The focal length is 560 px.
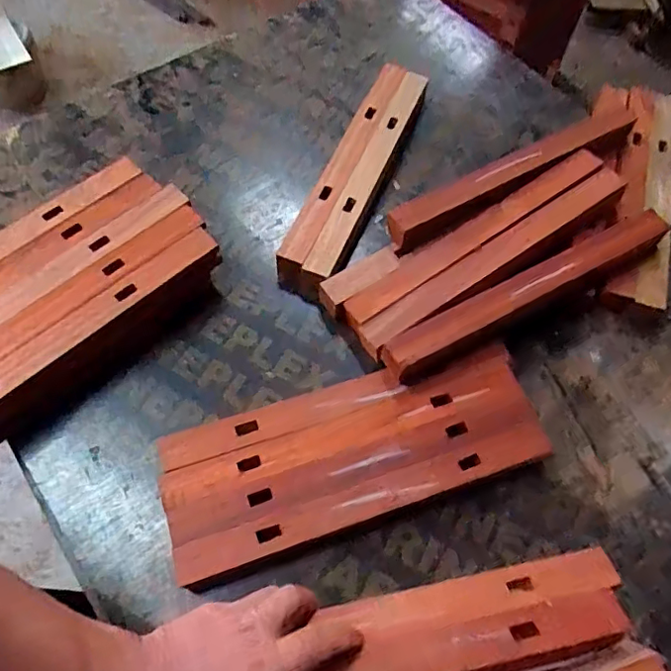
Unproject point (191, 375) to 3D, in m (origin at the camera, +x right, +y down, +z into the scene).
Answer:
(-0.140, 0.039, 0.545)

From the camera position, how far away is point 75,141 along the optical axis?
2.246ft

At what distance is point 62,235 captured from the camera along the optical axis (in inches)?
21.20

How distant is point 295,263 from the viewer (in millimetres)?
579

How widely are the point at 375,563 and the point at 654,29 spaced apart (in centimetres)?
232.6

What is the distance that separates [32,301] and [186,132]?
306 millimetres

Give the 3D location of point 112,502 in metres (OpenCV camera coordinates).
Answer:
(-0.193, 0.144, 0.485)

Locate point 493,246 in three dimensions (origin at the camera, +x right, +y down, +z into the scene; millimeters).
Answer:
(162, -91, 576)

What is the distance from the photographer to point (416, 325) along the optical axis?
0.526m

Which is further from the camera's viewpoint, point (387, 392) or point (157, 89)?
point (157, 89)

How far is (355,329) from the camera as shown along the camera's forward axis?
0.542 meters

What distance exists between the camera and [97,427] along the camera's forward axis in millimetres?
514

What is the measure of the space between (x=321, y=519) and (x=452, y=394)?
0.534ft

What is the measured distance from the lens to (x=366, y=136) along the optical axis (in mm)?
665

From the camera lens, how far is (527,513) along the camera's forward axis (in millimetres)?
495

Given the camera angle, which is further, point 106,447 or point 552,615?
point 106,447

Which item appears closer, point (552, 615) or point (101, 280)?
point (552, 615)

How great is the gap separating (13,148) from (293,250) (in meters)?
0.376

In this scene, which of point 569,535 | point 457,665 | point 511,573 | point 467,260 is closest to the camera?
point 457,665

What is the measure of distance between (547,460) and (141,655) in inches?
14.51

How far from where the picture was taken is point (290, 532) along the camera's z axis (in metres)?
0.451

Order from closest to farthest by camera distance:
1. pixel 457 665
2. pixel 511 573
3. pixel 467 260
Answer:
1. pixel 457 665
2. pixel 511 573
3. pixel 467 260

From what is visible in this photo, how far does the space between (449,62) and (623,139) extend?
27.7cm
